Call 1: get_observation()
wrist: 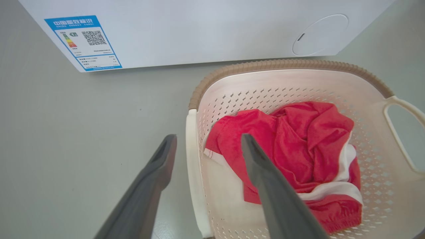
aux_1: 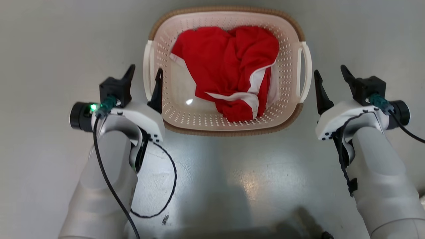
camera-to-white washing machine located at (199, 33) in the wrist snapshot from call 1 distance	30.1 cm
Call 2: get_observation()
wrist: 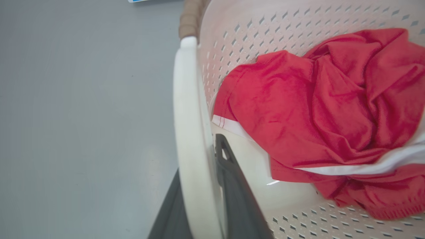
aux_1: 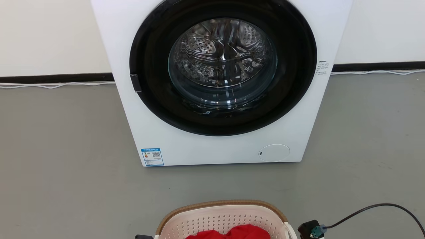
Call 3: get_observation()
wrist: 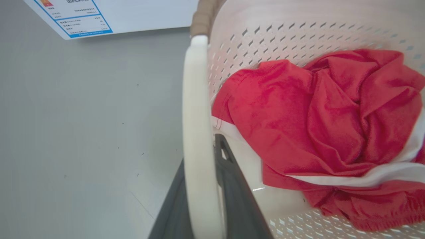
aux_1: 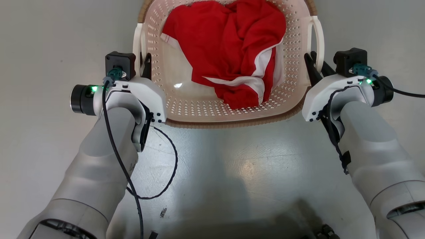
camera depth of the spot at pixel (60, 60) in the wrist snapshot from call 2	43.2 cm
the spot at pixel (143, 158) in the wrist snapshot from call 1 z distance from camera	32.3 cm
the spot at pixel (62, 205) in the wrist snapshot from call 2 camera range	33.8 cm
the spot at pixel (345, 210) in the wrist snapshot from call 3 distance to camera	16.7 cm
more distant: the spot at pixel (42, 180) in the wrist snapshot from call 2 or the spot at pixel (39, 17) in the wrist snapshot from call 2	The spot at pixel (39, 17) in the wrist snapshot from call 2
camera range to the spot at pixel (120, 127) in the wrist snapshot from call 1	34.0 cm
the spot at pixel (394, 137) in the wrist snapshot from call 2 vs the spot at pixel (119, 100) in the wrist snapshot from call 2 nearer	The spot at pixel (394, 137) in the wrist snapshot from call 2
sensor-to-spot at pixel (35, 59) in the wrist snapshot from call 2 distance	42.8 cm
